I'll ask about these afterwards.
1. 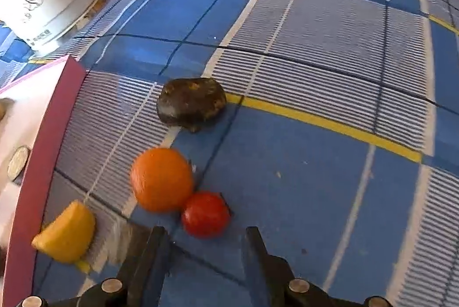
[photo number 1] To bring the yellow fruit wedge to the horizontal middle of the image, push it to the right.
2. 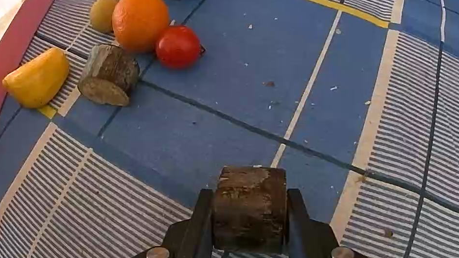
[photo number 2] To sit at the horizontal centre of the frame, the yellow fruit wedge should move right.
